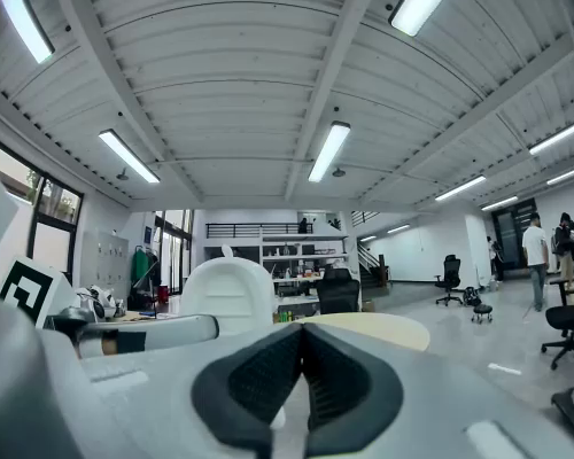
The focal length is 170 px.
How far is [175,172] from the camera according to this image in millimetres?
2447

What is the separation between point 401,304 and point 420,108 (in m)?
4.318

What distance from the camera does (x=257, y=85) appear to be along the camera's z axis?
1.416 m

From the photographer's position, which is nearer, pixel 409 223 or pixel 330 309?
pixel 330 309

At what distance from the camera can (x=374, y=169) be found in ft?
9.152

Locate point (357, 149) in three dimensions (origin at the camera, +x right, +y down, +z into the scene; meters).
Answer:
(1.049, -1.230, 2.371)

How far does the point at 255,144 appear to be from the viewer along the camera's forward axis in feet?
7.478

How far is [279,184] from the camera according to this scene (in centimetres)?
342.5

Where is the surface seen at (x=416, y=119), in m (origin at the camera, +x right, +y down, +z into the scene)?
(1.588, -1.425, 1.633)

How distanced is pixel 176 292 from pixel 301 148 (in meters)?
5.967

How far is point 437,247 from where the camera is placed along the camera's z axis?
13.444 ft

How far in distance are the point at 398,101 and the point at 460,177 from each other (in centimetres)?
293.7

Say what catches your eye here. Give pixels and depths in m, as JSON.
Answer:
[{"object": "soap dish", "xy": [230, 288], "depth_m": 0.168}]

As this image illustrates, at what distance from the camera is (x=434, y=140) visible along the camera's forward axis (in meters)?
1.850

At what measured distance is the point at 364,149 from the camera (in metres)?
2.356

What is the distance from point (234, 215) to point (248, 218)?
1.407 ft

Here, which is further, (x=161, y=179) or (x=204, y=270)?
(x=161, y=179)

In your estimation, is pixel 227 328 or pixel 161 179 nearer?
pixel 227 328
